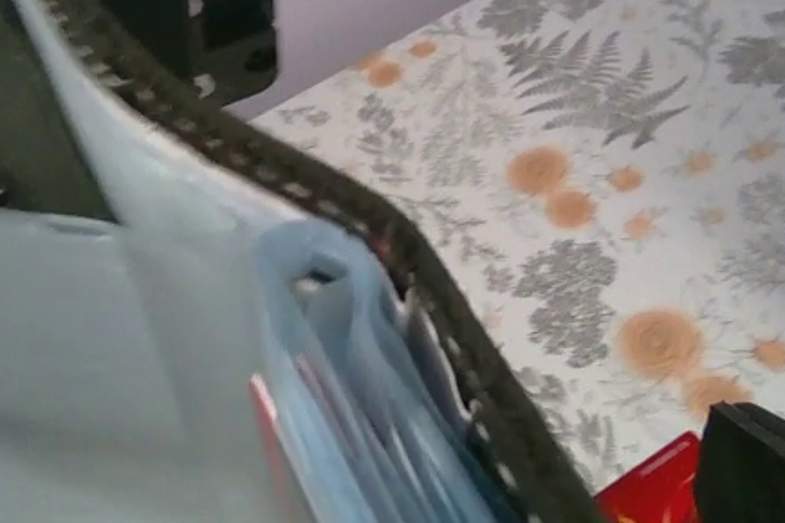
<question>How far should you strafe to line up with the red card @ (x=655, y=522)? Give it in inches.</question>
<answer>Right by 5.6 in</answer>
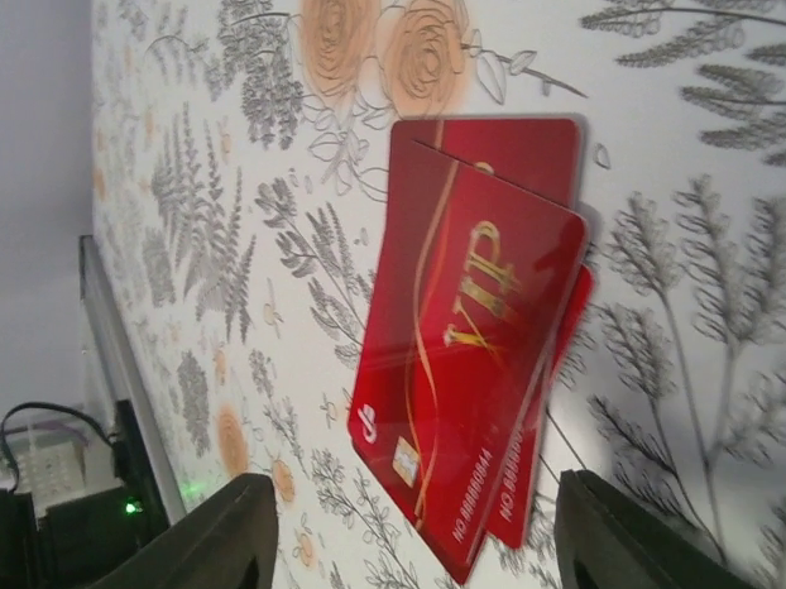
<question>How far should you strafe to line up with the credit cards @ (x=468, y=340)? Give it in inches.</question>
<answer>Right by 0.4 in</answer>
